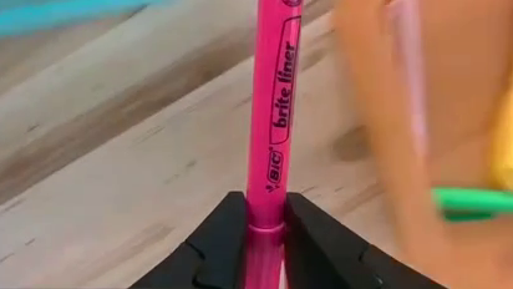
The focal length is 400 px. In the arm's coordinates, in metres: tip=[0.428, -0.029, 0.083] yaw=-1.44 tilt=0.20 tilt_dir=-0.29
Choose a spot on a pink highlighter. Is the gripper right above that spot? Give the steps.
Pink highlighter: pixel (277, 77)
Going straight down, the gripper lands at: (240, 149)
Offset right in the image ≈ -0.001 m
Offset up in the image ≈ 0.035 m
Image right, in the arm's axes = (cos(yaw), sin(yaw)) = (cos(-1.44), sin(-1.44)) = (0.130, -0.991)
Image up, in the arm's axes = (-sin(yaw), cos(yaw)) = (0.991, 0.130)
Move = offset right × image right + offset up × image up = -0.001 × (0.130, -0.991) + 0.035 × (0.991, 0.130) = (0.035, 0.006) m
New position = tip + move = (0.428, -0.029) + (0.035, 0.006) = (0.463, -0.023) m
Distance to move = √(0.035² + 0.006²) = 0.036 m
Lined up (within 0.02 m)? 0.036 ≥ 0.02, so no
